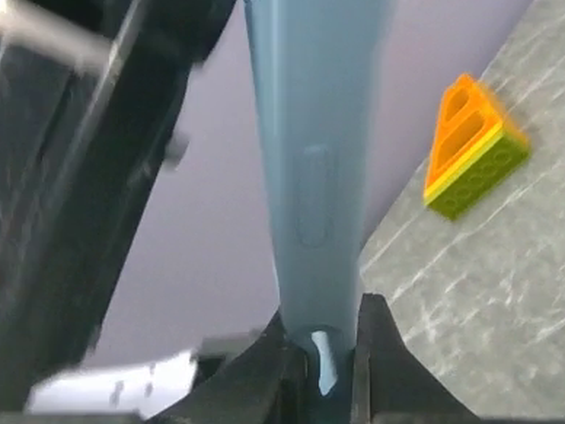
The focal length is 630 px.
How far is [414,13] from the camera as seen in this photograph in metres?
0.63

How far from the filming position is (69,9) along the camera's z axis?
232mm

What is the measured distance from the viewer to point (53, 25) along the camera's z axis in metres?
0.23

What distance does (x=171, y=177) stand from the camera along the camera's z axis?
692mm

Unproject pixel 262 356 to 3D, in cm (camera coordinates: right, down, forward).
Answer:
(-0.3, 2.3, 10.2)

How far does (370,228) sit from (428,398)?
2.121 ft

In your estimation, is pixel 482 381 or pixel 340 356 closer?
pixel 340 356

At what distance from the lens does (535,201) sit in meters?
0.44

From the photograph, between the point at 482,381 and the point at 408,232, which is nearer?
the point at 482,381

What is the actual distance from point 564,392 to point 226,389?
0.31 meters

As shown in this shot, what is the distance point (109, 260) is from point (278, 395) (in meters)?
0.15

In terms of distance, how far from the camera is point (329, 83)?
76mm

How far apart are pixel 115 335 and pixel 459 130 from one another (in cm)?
47.1

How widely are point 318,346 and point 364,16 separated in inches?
2.24

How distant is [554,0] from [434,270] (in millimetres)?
273

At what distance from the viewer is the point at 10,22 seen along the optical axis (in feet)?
0.73

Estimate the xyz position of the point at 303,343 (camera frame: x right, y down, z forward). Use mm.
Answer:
(4, 22, 106)

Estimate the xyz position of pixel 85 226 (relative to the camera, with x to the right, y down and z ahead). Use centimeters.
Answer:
(-5.8, 0.4, 19.9)

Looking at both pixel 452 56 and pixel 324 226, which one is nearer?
pixel 324 226

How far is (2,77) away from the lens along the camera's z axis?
209 millimetres

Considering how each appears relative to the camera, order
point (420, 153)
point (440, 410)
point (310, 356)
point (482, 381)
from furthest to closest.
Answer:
1. point (420, 153)
2. point (482, 381)
3. point (310, 356)
4. point (440, 410)

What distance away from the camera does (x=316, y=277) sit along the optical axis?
98mm

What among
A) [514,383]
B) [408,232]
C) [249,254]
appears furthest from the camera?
[249,254]
